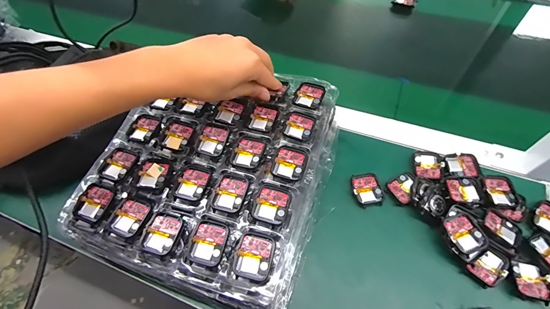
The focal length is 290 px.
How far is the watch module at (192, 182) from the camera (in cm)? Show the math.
Edge pixels: (197, 169), (188, 200)
Actual size ~ 3.8 cm
Apparent size = sqrt((197 - 188)**2 + (200 - 169)**2) = 32 px
Distance = focal length * actual size / apparent size = 290 * 3.8 / 32 = 34.4 cm
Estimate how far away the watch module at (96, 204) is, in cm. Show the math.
Edge pixels: (102, 186), (83, 221)
Actual size ~ 4.5 cm
Apparent size = sqrt((102 - 83)**2 + (221 - 186)**2) = 40 px
Distance = focal length * actual size / apparent size = 290 * 4.5 / 40 = 32.6 cm
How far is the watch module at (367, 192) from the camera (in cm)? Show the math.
Edge pixels: (364, 173), (370, 205)
Actual size ~ 4.3 cm
Apparent size = sqrt((370 - 364)**2 + (205 - 173)**2) = 33 px
Distance = focal length * actual size / apparent size = 290 * 4.3 / 33 = 37.8 cm
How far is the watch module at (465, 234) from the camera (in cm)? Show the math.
Edge pixels: (446, 217), (477, 256)
Actual size ~ 5.8 cm
Apparent size = sqrt((477 - 446)**2 + (256 - 217)**2) = 50 px
Distance = focal length * actual size / apparent size = 290 * 5.8 / 50 = 33.6 cm
